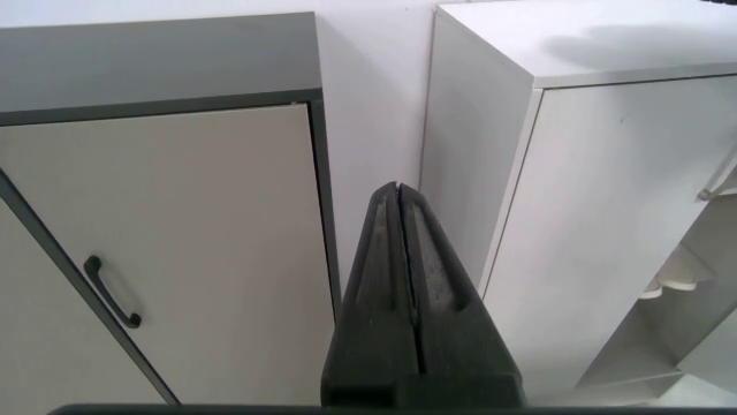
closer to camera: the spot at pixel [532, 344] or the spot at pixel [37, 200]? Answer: The spot at pixel [37, 200].
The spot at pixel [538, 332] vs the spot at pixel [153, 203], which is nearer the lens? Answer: The spot at pixel [153, 203].
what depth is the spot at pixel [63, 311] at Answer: About 395 mm.
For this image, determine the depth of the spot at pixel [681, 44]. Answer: About 357 mm.
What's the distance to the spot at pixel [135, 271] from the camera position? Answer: About 377 mm.
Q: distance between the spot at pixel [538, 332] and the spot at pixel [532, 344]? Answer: About 34 mm.
